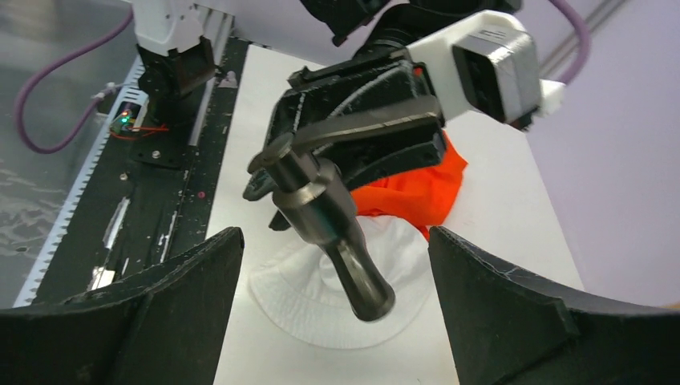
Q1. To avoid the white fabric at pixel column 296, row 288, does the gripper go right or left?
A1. right

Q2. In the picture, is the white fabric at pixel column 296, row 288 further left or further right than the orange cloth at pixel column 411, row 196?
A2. left

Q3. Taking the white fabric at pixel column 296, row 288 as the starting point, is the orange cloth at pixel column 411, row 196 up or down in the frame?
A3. up

